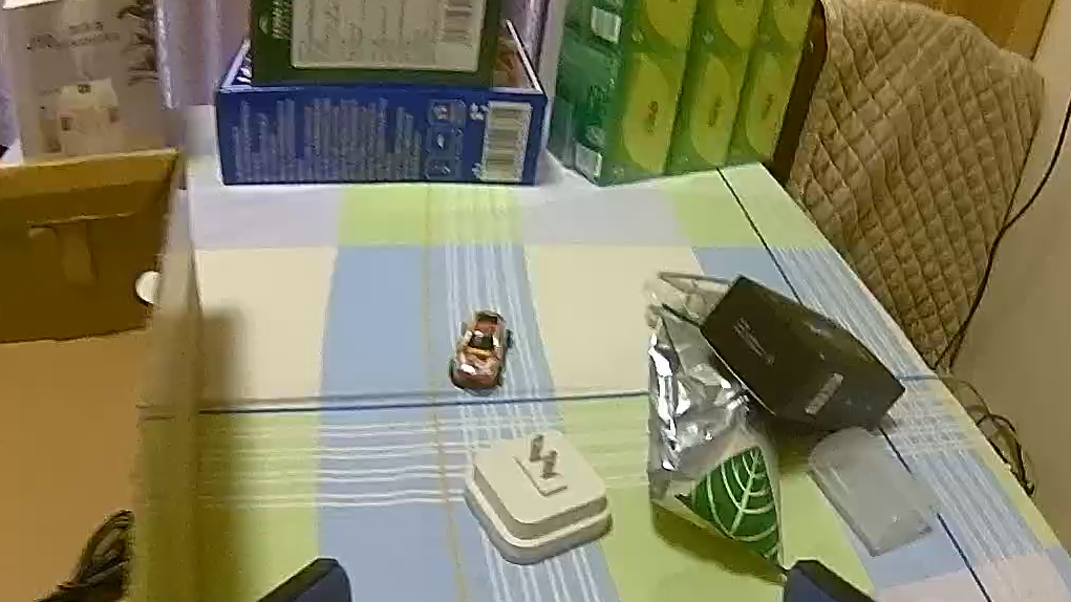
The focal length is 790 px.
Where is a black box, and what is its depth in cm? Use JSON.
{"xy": [808, 372], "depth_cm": 41.3}
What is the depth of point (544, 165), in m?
0.730
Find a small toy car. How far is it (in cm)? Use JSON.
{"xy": [482, 353], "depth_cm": 48.2}
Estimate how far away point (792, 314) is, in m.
0.450
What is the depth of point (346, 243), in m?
0.580
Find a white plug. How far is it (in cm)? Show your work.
Pixel: (539, 500)
Edges: (479, 517), (594, 472)
Size in pixels = √((594 - 479)² + (517 - 472)²) = 123 px
Actual size ≈ 6.4 cm
Distance from the camera = focal length × actual size / size in pixels = 790 × 6.4 / 123 = 41.1 cm
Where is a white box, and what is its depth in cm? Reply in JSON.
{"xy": [85, 22], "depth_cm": 49.2}
